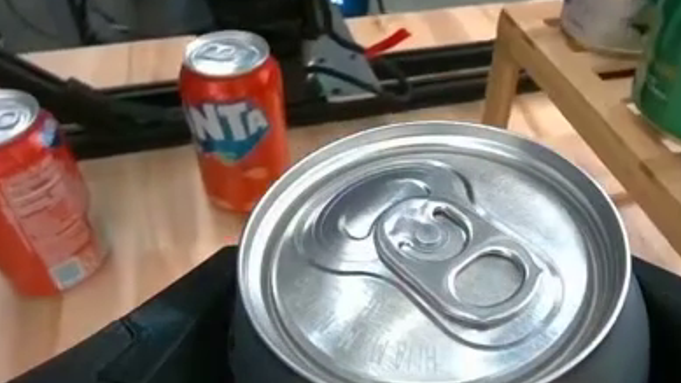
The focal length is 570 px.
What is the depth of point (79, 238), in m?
0.345
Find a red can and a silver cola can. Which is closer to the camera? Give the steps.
Red can: pixel (0, 158), depth ≈ 29.0 cm
Silver cola can: pixel (440, 327), depth ≈ 7.3 cm
Depths: 7.3 < 29.0
Closer to the camera: silver cola can
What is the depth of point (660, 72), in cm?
22.0
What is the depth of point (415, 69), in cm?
54.6
